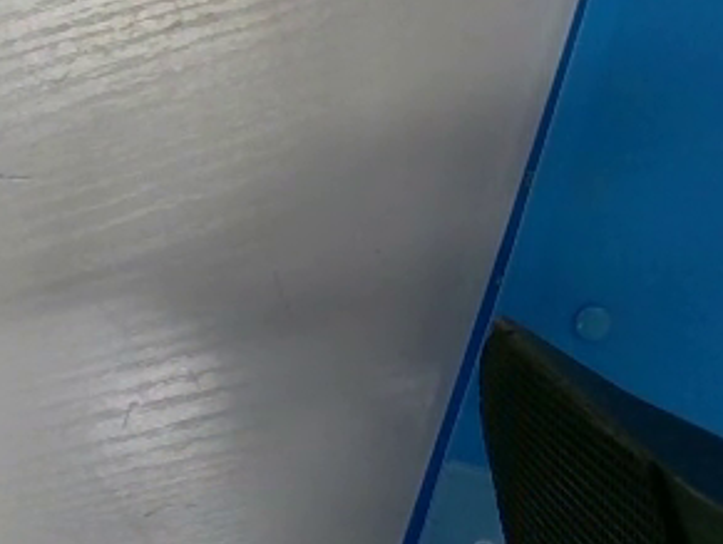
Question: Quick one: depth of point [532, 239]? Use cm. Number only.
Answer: 21.6

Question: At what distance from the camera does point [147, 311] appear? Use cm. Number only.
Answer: 22.2

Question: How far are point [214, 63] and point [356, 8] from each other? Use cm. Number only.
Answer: 3.4

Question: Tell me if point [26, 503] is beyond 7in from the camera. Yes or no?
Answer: Yes

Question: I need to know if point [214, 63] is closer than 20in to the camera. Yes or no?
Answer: Yes

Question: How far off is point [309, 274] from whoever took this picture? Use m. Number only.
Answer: 0.223

